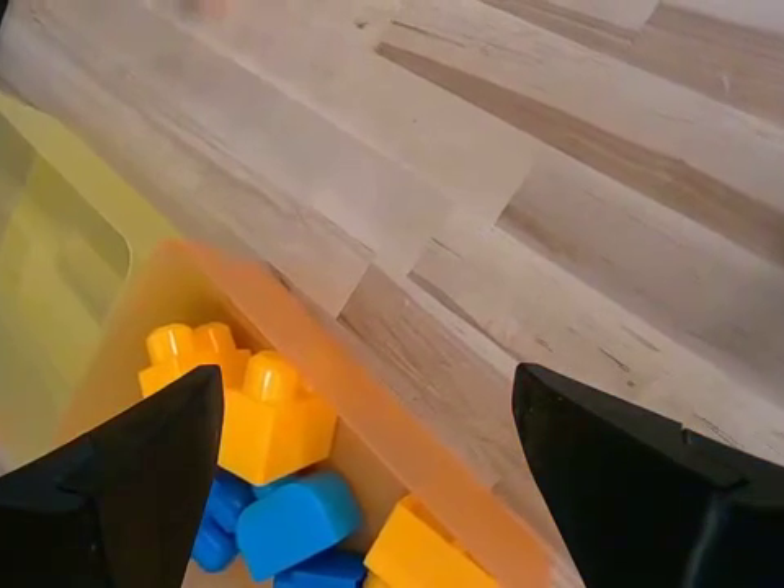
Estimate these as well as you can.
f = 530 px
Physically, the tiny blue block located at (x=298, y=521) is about 3 in in length.
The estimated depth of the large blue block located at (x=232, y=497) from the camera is 12 in.
